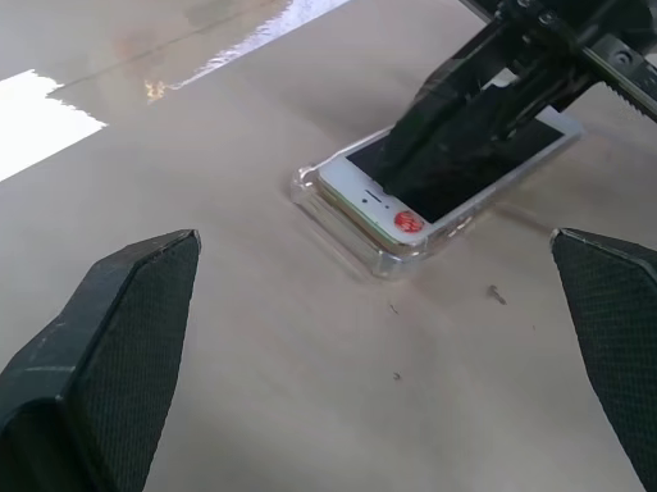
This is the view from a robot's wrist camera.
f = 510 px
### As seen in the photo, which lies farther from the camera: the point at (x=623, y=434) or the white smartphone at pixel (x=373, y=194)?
The white smartphone at pixel (x=373, y=194).

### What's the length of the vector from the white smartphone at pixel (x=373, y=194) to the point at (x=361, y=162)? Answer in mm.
About 17 mm.

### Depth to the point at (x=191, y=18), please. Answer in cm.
About 28.9 cm.

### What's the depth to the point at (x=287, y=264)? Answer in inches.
About 7.1 in.

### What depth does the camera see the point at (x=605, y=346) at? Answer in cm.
About 8.3 cm.

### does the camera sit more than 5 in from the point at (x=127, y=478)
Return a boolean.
False

